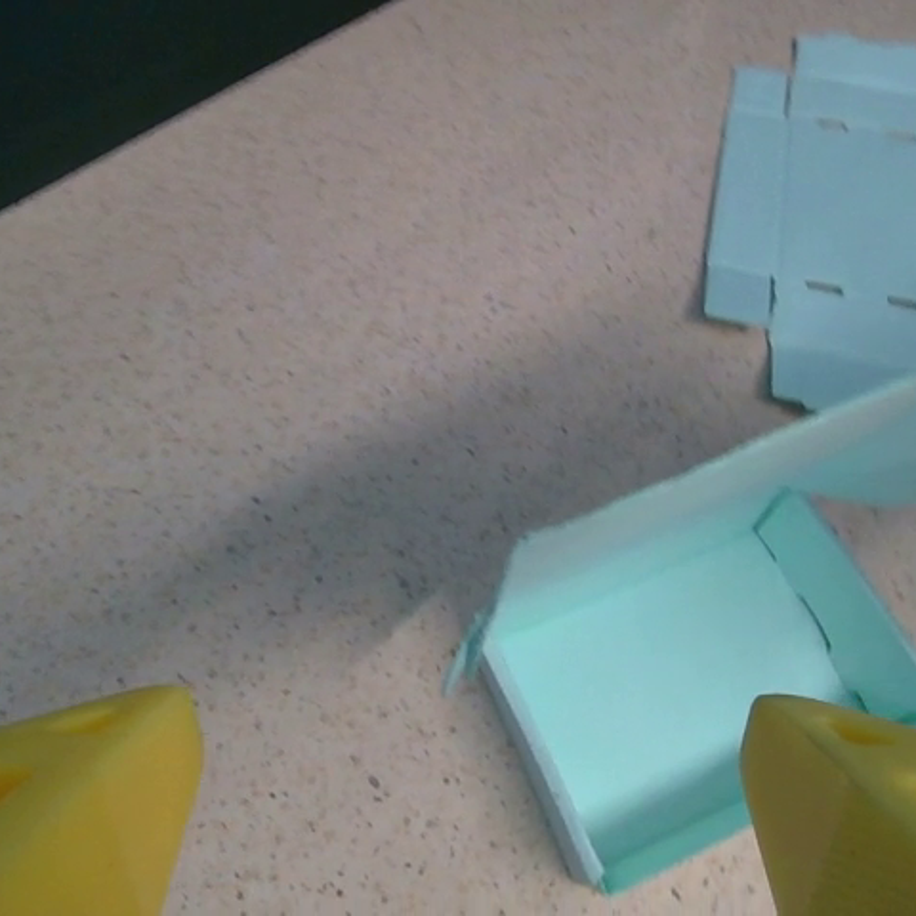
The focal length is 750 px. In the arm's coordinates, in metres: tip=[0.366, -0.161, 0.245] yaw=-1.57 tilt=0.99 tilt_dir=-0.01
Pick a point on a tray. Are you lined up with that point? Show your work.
Tray: at (689, 687)
Spot straight below the gripper: (470, 831)
Gap right in the image ≈ 0.095 m
Gap up in the image ≈ 0.056 m
Image right, in the arm's axes = (cos(yaw), sin(yaw)) = (cos(-1.57), sin(-1.57)) = (0.001, -1.000)
Image up, in the arm's axes = (-sin(yaw), cos(yaw)) = (1.000, 0.001)
Move = gap right · image right + gap up · image up = 0.095 · (0.001, -1.000) + 0.056 · (1.000, 0.001) = (0.056, -0.095) m
Target = tip + move = (0.366, -0.161) + (0.056, -0.095) = (0.422, -0.256) m
Length of the move = √(0.056² + (-0.095)²) = 0.110 m
Lined up (within 0.02 m)? 0.110 ≥ 0.02, so no
